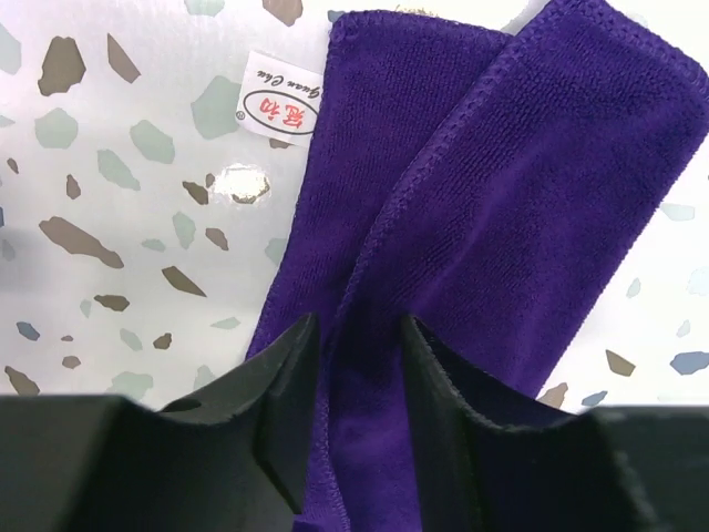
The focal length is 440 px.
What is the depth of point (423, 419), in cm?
9.0
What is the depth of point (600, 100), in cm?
12.1
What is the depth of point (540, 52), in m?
0.116
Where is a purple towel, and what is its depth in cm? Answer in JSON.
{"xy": [479, 205], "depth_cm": 13.0}
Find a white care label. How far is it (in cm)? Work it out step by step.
Pixel: (281, 94)
Edge pixels: (240, 88), (318, 110)
Apparent size = sqrt((318 - 240)^2 + (110 - 88)^2) = 81 px
Actual size ≈ 2.5 cm
Depth = focal length * actual size / apparent size = 440 * 2.5 / 81 = 13.6 cm
